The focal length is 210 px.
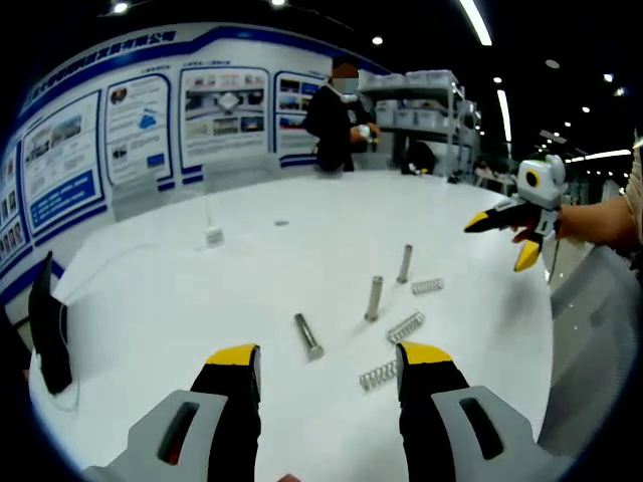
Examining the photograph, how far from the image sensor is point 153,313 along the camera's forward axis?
21.9 centimetres

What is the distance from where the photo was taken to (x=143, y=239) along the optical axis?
435 millimetres

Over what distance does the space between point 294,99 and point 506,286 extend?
2532mm

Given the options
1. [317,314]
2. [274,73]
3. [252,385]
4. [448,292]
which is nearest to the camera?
[252,385]

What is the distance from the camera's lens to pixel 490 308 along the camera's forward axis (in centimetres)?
23.2

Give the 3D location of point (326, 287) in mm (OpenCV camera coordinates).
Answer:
(2, 58, 294)

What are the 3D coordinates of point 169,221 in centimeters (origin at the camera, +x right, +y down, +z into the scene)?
(-50.5, -8.1, 55.6)

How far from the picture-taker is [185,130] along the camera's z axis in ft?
4.648

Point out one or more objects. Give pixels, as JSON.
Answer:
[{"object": "standing person", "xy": [337, 114]}]

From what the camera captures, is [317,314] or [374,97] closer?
[317,314]

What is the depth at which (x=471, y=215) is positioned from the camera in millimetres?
634

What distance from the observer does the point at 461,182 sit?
1364mm

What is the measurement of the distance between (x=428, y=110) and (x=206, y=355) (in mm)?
2820

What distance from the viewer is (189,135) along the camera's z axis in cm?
146.4

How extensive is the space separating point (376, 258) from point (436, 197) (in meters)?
0.657

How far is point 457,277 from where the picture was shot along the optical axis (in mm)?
307

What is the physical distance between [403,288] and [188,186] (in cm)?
205.3

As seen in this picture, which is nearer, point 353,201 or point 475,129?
point 353,201
